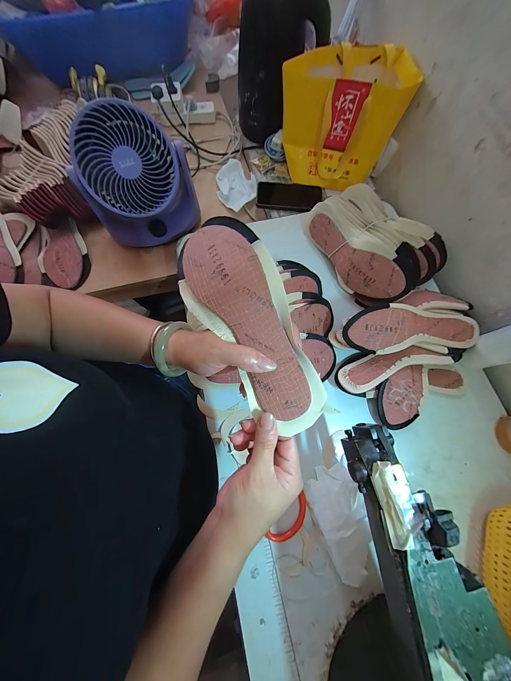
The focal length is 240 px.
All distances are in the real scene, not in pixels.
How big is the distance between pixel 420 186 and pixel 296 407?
57.4 cm

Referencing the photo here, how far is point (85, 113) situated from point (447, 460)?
813 millimetres

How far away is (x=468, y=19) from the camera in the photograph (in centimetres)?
36.7

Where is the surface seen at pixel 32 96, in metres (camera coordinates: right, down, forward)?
(-0.739, -0.808, 0.782)

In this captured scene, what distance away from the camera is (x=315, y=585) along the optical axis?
335mm

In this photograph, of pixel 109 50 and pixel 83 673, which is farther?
pixel 109 50

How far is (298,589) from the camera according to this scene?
0.334 meters

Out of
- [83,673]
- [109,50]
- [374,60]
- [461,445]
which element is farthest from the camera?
[109,50]

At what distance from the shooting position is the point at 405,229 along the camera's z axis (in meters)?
0.454

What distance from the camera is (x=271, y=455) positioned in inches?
8.92

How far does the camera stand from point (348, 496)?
0.335 metres

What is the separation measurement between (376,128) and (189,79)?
69.4 cm

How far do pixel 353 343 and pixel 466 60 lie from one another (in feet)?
1.604

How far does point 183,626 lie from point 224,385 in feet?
0.902

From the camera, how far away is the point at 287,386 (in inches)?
9.30

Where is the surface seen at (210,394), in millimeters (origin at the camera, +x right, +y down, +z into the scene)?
(-80, 96, 419)

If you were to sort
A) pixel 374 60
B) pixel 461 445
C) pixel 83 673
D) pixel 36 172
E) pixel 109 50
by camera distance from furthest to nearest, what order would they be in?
pixel 109 50 > pixel 36 172 > pixel 374 60 > pixel 461 445 > pixel 83 673

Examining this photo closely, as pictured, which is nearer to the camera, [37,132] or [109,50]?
[37,132]

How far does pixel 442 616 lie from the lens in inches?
7.42

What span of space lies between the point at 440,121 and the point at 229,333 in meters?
0.572

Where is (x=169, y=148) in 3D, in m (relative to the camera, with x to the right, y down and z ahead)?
(-0.159, -0.358, 0.439)

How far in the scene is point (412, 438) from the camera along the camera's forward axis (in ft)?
1.300

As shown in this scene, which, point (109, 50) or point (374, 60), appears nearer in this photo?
point (374, 60)
